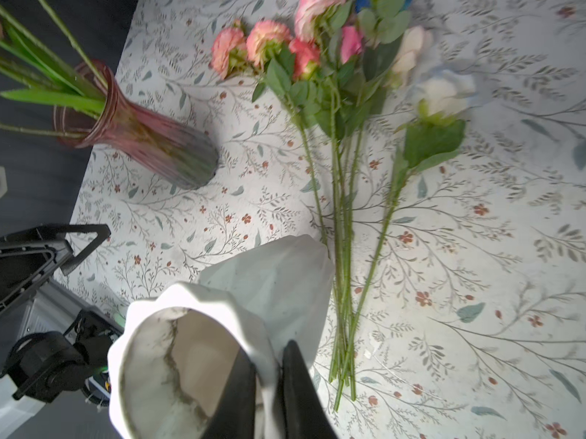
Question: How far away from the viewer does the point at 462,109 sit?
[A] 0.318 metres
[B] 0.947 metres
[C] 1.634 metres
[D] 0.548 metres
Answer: A

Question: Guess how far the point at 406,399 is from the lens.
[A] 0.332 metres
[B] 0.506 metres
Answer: A

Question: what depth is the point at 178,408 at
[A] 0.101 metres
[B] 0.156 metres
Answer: A

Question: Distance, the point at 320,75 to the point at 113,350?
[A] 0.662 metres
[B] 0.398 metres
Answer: B

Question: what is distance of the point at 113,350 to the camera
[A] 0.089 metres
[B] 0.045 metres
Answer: A

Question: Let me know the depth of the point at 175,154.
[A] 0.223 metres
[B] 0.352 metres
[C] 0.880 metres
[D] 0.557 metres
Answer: B

